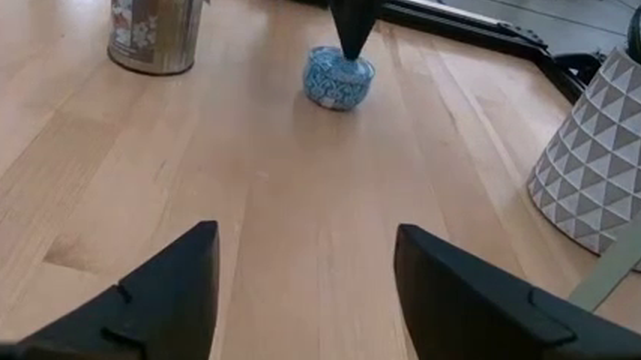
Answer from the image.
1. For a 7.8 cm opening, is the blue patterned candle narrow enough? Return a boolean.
true
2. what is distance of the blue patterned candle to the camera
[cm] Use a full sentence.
The distance between the lens and the blue patterned candle is 43 cm.
